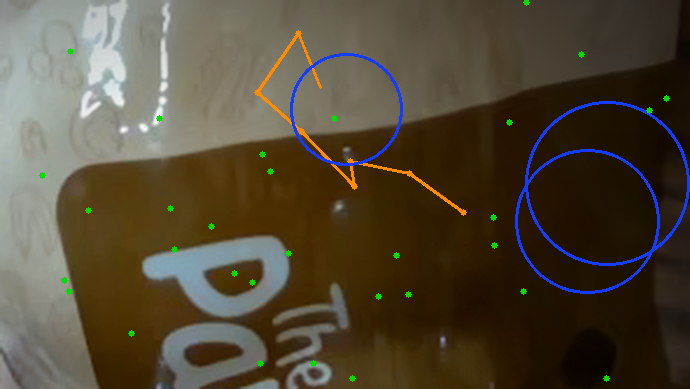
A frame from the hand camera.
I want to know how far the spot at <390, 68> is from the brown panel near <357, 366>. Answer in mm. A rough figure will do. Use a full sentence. The distance separating the spot at <390, 68> and the brown panel near <357, 366> is roughly 31 millimeters.
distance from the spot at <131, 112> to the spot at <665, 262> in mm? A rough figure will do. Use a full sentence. Between the spot at <131, 112> and the spot at <665, 262>, the distance is 64 millimeters.
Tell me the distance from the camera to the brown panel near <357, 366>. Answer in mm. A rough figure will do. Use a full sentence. Along the camera's viewing axis, the brown panel near <357, 366> is 79 millimeters out.
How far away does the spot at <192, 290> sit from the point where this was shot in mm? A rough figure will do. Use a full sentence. The distance between the lens and the spot at <192, 290> is 72 millimeters.
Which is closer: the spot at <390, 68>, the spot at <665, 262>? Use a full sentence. The nearer to the camera, of the spot at <390, 68> and the spot at <665, 262>, is the spot at <390, 68>.
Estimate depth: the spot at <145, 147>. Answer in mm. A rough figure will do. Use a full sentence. The spot at <145, 147> sits 69 millimeters from the camera.
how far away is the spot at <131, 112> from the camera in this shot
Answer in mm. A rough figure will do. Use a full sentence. In this image, the depth of the spot at <131, 112> is roughly 68 millimeters.
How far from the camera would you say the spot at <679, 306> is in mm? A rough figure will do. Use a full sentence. Relative to the camera, the spot at <679, 306> sits at a depth of 93 millimeters.
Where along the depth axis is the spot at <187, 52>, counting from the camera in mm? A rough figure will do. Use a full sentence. Relative to the camera, the spot at <187, 52> sits at a depth of 66 millimeters.
